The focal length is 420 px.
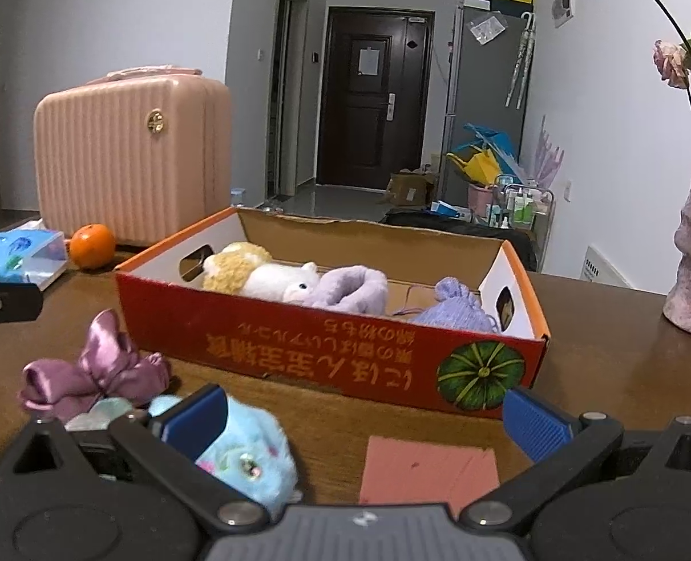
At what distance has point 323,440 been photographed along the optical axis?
0.255 m

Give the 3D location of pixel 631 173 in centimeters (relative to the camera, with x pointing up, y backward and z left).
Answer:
(33.1, -103.8, -85.7)

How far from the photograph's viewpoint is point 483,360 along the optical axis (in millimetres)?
260

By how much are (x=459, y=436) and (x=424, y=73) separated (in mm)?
4649

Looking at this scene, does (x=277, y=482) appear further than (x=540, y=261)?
No

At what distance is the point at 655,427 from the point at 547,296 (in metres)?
0.252

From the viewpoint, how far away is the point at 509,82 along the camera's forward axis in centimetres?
254.2

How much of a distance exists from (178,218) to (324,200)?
12.255 feet

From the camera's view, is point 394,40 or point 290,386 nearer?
point 290,386

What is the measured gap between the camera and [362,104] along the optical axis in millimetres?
4444

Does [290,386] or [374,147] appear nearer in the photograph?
[290,386]

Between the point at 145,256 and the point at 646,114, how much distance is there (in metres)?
1.272

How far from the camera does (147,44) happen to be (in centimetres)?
243.5

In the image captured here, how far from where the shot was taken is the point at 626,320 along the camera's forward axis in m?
0.440

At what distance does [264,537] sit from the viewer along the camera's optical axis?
50 mm

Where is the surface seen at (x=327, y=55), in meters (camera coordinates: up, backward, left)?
(2.529, -4.288, 0.223)

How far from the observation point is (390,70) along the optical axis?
13.917ft

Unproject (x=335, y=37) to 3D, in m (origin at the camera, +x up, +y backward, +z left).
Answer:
(2.712, -4.197, 0.137)

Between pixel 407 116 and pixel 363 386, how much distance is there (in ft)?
15.033

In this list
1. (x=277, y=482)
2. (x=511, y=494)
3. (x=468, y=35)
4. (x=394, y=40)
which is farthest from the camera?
(x=394, y=40)

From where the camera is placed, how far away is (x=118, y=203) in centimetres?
50.9

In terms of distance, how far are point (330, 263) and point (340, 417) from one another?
0.834 feet

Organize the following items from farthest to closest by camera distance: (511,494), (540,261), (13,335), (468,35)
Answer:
(468,35) > (540,261) > (13,335) > (511,494)
